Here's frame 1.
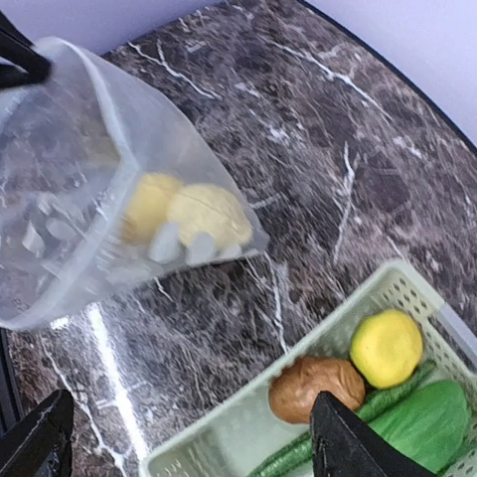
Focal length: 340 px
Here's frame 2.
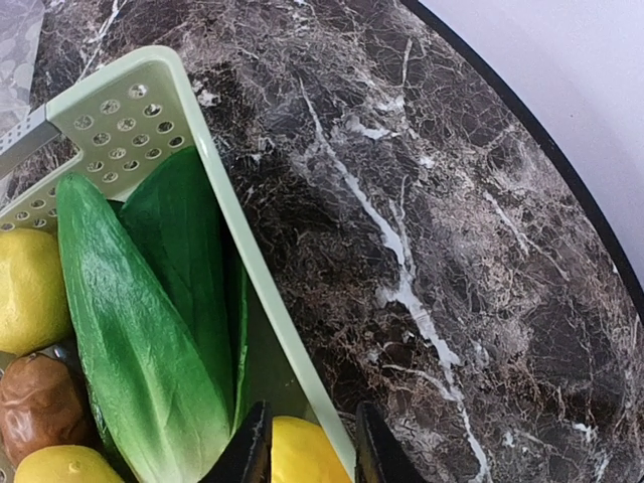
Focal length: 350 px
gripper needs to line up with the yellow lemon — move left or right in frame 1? Right.
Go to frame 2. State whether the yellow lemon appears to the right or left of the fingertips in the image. Left.
